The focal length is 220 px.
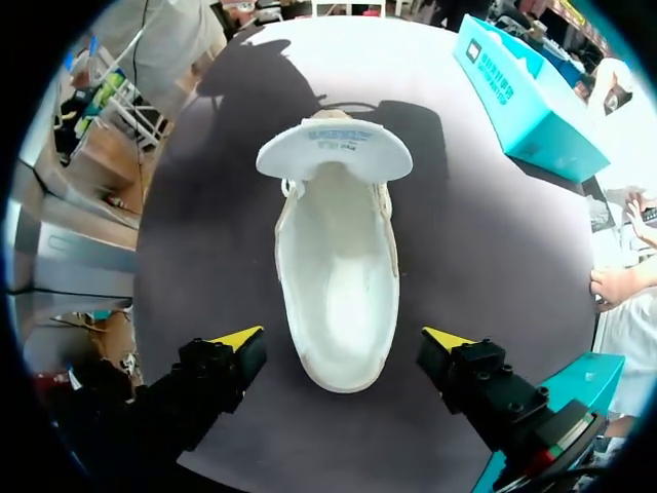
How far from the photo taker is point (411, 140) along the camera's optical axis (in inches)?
10.64

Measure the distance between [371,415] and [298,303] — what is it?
0.625 feet

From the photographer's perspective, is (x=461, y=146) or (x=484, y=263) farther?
(x=461, y=146)

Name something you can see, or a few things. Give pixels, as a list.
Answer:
- shoe (339, 258)

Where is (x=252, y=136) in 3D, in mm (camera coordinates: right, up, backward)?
(-139, 178, -276)

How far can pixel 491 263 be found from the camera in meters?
0.241

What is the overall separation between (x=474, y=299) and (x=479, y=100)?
0.392 meters

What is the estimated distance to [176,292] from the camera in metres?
0.238

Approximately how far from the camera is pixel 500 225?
24.9cm

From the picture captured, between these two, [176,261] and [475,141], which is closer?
[176,261]

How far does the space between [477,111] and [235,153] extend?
434 mm

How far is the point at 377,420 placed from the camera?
0.211 metres

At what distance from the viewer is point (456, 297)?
0.236 metres

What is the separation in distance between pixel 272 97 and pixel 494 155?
1.281 ft

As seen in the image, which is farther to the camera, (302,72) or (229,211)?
(302,72)

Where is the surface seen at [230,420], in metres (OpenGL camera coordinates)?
(-0.161, -0.240, -0.207)

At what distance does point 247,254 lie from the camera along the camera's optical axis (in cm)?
24.6

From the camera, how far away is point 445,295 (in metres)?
0.236
